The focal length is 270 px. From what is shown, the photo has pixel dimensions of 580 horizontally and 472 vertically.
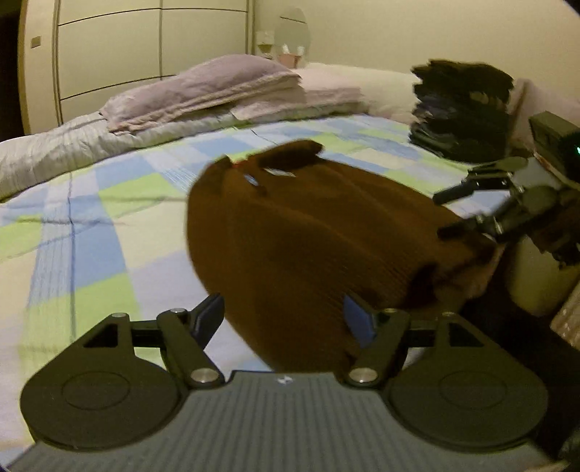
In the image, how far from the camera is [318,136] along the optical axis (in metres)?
0.844

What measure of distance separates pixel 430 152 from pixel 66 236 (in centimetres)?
97.0

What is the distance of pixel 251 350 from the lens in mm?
197

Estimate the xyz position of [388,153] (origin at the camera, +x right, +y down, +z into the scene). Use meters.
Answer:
(0.292, -0.235, 0.721)

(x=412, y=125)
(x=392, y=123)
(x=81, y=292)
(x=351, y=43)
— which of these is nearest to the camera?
(x=81, y=292)

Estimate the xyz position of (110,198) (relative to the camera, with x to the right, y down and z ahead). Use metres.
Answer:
(-0.335, -0.069, 0.439)

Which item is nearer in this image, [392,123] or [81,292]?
[81,292]

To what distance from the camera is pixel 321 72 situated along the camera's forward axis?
1.242 metres

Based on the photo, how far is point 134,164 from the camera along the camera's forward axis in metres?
0.601

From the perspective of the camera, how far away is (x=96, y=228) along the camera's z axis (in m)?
0.349

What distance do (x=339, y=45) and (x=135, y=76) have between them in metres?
1.546

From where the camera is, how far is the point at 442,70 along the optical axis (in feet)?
2.074

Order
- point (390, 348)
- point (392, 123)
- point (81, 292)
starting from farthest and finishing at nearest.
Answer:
point (392, 123), point (81, 292), point (390, 348)

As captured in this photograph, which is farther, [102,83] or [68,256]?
[102,83]

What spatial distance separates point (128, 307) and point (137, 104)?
0.747 metres

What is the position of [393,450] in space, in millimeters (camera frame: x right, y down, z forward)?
(20, 40, 37)

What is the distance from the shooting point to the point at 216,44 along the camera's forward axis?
192.1 cm

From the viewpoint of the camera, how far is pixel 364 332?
0.101 meters

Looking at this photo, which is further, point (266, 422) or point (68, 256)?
point (68, 256)

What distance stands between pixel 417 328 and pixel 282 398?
0.185ft

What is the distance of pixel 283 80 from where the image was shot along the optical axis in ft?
3.078

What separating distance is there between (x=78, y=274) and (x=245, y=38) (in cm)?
259.9

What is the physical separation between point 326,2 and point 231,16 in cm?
98.6
